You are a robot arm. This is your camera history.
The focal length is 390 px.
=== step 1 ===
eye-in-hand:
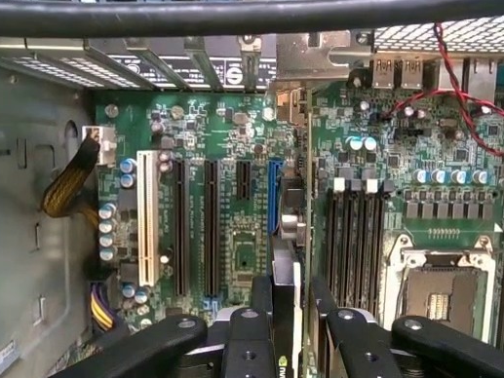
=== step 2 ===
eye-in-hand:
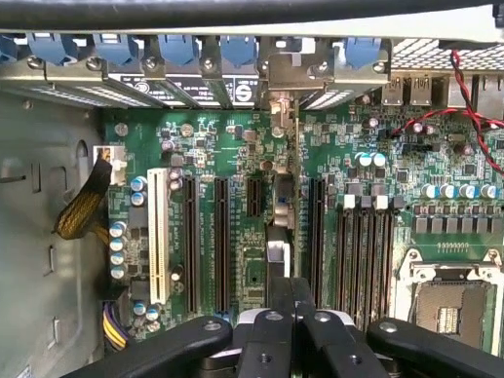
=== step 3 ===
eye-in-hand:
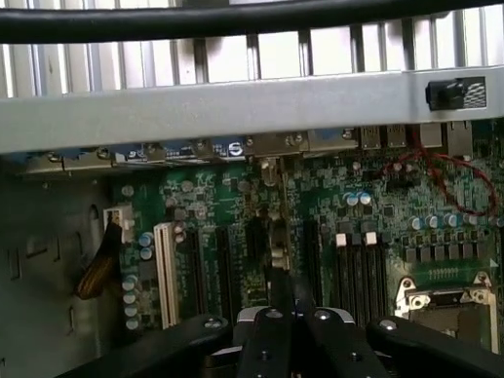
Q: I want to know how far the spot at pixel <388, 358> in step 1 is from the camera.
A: Approx. 8.6 cm
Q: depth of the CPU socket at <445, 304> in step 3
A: Approx. 27.3 cm
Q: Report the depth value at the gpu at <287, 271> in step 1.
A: Approx. 14.5 cm
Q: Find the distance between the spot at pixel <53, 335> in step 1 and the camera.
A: Approx. 21.6 cm
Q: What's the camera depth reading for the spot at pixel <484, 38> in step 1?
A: Approx. 17.7 cm
